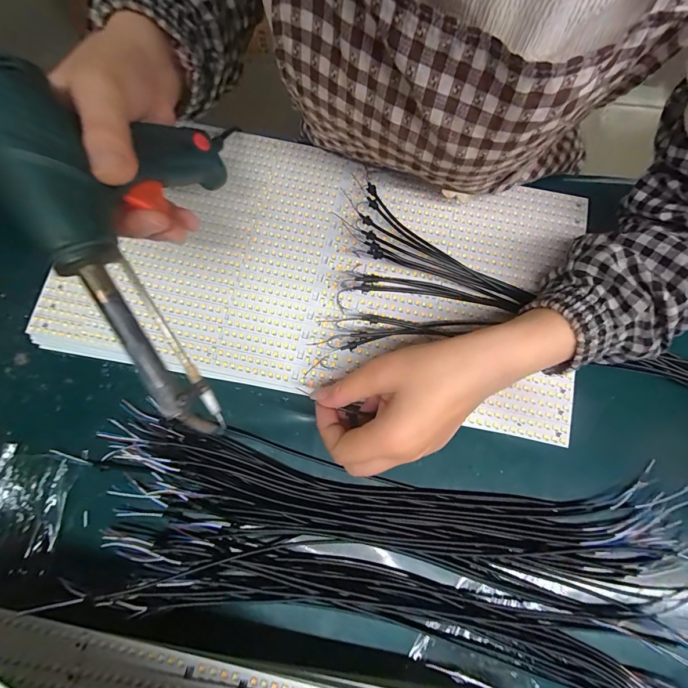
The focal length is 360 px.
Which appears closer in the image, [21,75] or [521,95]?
[21,75]

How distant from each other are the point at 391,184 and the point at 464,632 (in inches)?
15.10

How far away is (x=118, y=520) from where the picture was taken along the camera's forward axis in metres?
0.283

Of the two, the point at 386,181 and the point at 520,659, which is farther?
the point at 386,181

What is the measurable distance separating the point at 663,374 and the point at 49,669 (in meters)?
0.501

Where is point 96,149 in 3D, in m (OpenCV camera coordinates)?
(-0.115, -0.090, 0.165)

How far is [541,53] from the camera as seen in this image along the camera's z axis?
0.572 feet

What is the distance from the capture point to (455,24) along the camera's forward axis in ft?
0.572

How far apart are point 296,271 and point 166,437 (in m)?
0.181

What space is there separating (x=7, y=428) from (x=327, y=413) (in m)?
0.272

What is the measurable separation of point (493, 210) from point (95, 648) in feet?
1.497

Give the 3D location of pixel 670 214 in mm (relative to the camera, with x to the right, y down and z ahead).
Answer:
(224, -89, 244)

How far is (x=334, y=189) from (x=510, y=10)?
7.74 inches

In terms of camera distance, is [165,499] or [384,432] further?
[165,499]

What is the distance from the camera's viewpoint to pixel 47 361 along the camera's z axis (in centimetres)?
31.4

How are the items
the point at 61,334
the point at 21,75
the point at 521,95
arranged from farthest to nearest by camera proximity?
the point at 61,334, the point at 521,95, the point at 21,75

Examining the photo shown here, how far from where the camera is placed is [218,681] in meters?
0.227

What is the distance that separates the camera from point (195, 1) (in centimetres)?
23.1

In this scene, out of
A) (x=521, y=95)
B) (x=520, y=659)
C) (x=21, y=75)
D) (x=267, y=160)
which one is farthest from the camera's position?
(x=267, y=160)

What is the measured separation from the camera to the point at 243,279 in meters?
0.319

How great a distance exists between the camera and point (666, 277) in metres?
0.229

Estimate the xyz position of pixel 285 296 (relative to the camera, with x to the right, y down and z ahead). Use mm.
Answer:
(-52, -43, 317)

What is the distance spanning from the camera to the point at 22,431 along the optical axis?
299 millimetres
